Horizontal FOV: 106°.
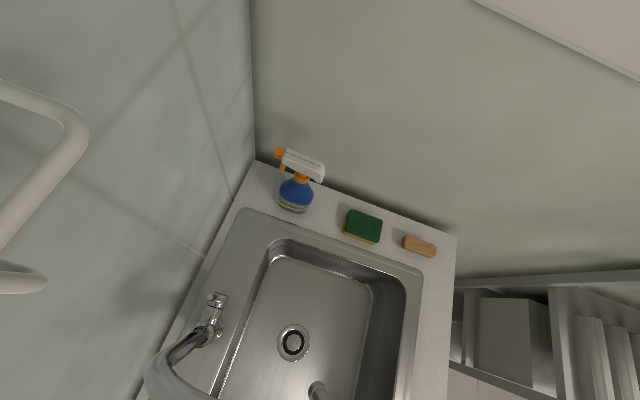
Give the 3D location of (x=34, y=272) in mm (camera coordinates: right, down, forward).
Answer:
(-92, 23, 78)

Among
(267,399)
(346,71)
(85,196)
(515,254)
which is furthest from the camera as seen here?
(515,254)

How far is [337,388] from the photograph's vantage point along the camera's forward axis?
657 millimetres

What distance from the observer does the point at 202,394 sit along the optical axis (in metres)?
0.19

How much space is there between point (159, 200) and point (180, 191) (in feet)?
0.15

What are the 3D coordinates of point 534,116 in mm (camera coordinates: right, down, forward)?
(310, -121, 350)

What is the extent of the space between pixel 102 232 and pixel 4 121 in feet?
0.40

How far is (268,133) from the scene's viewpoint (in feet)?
1.90

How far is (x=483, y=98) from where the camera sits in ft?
1.14

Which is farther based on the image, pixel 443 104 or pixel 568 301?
pixel 568 301

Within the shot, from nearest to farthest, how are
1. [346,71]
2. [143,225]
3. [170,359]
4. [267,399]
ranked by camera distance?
[170,359] → [143,225] → [346,71] → [267,399]

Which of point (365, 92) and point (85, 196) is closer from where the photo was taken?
point (85, 196)

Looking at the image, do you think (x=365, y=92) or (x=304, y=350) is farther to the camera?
(x=304, y=350)

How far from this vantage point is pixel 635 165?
0.37 meters

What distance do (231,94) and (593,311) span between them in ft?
4.00

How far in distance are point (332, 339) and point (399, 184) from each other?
1.564 ft

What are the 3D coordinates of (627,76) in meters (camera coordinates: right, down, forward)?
(0.347, -0.139, 0.273)

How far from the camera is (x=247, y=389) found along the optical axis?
0.61 metres

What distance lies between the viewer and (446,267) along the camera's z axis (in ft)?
2.19

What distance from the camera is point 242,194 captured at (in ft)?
2.00

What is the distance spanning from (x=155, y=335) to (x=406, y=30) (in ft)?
2.06

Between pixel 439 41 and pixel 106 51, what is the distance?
0.34 meters

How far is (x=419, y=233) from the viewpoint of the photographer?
68.5 cm
